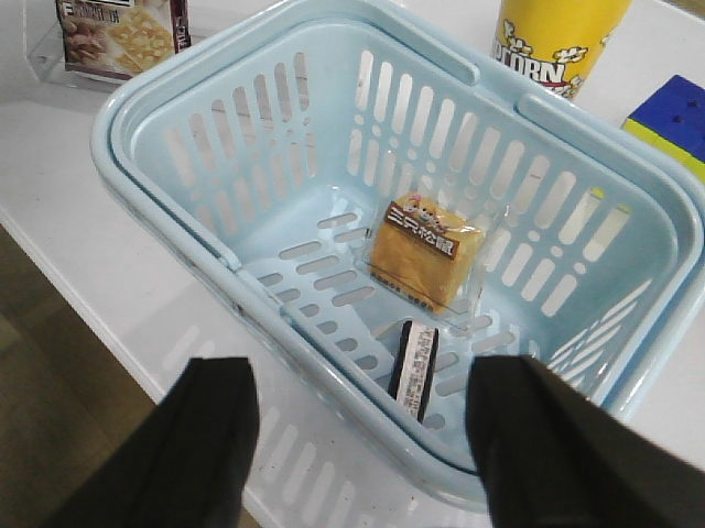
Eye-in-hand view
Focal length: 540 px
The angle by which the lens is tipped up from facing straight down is 32°.
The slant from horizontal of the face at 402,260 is 69°.
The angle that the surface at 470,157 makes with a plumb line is 3°.
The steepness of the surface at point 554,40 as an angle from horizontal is 86°.
